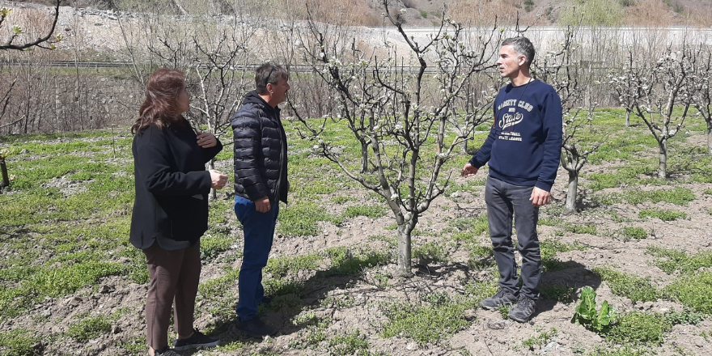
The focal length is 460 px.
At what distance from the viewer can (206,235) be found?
6227mm

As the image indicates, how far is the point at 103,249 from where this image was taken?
5.84m

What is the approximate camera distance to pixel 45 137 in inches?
565

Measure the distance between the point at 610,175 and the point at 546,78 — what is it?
268 centimetres

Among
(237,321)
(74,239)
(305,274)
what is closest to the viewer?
(237,321)

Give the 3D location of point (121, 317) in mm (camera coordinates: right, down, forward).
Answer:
(-2157, 1285, 4211)

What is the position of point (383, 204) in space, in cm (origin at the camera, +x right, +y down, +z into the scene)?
(44, 43, 747)

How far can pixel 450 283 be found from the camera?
4.52 metres

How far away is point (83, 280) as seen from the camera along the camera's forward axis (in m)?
4.93

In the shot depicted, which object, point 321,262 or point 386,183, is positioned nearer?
point 386,183

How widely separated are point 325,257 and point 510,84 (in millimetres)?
2858

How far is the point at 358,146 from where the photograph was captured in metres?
11.9

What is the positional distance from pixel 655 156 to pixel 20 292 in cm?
1170

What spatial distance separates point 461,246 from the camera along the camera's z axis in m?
5.52

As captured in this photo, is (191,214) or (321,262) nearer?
(191,214)

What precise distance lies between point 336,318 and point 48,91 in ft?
56.9

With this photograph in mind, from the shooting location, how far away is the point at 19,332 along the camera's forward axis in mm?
3957

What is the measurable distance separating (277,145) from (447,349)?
2.07 m

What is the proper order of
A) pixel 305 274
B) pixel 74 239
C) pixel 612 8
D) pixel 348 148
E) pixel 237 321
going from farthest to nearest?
1. pixel 612 8
2. pixel 348 148
3. pixel 74 239
4. pixel 305 274
5. pixel 237 321

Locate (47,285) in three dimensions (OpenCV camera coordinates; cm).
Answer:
(-325, 113, 482)

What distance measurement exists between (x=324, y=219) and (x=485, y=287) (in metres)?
3.03

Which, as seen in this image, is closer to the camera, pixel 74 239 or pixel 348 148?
pixel 74 239

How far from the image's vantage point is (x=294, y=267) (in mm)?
5055
